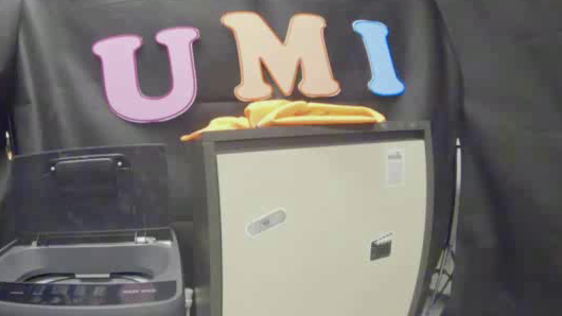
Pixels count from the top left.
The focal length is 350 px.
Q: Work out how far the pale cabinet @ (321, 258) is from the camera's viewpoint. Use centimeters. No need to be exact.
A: 46 centimeters
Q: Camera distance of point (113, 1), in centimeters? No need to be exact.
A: 84 centimeters
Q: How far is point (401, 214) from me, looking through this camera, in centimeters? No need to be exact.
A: 51 centimeters
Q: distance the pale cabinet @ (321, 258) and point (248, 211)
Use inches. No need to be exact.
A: 5 inches
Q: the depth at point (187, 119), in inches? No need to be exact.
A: 36 inches
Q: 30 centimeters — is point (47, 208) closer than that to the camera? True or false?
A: false
